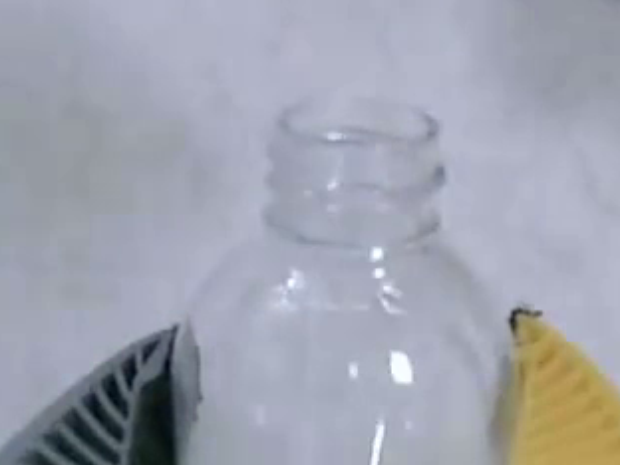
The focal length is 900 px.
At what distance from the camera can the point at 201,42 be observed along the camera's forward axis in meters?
0.198

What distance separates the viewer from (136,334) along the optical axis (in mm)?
207

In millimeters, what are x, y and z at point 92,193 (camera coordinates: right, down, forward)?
(-50, -9, 203)

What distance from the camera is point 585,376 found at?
0.114 m

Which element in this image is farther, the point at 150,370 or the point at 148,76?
the point at 148,76

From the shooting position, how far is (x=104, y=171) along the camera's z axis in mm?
202

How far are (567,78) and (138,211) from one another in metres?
0.101

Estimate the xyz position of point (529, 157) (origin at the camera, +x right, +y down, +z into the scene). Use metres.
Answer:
(0.049, -0.017, 0.204)

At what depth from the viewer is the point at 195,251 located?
0.673 feet

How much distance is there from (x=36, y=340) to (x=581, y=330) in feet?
0.410

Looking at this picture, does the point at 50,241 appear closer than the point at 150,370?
No

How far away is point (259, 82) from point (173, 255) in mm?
44

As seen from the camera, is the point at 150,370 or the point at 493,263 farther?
the point at 493,263

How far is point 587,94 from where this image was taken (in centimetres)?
20.3

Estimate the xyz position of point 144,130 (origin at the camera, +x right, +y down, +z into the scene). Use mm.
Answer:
(-37, -23, 200)

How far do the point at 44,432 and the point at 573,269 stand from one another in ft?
0.459

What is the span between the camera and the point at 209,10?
0.197 metres

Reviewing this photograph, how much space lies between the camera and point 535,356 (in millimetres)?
120

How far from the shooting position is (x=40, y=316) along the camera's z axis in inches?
8.15
